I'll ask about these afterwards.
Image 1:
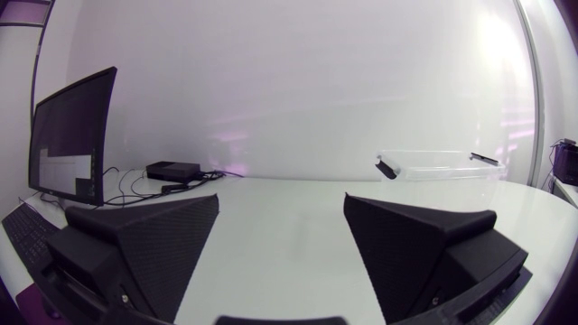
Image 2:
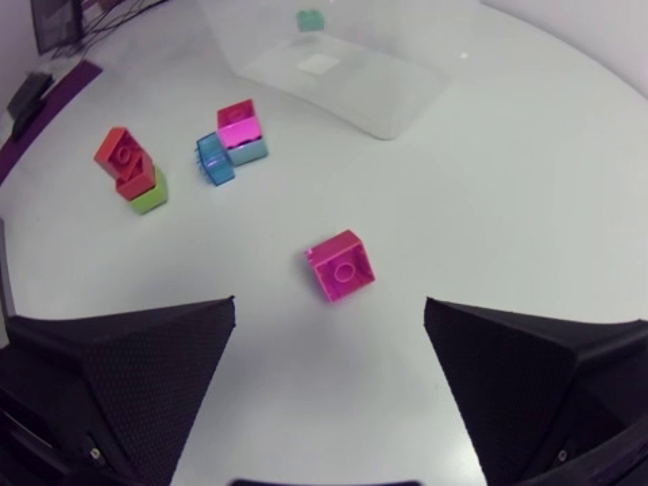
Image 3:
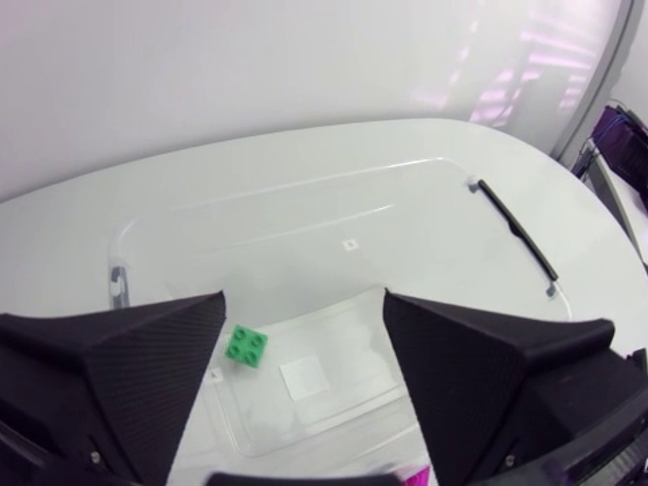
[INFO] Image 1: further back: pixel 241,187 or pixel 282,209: pixel 241,187
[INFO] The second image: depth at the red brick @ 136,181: 8.4 inches
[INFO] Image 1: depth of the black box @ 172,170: 29.4 inches
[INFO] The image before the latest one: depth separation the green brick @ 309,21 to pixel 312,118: 3.6 inches
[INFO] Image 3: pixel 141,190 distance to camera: 15.8 inches
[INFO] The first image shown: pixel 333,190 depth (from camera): 26.9 inches
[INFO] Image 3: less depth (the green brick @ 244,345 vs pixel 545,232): the green brick @ 244,345
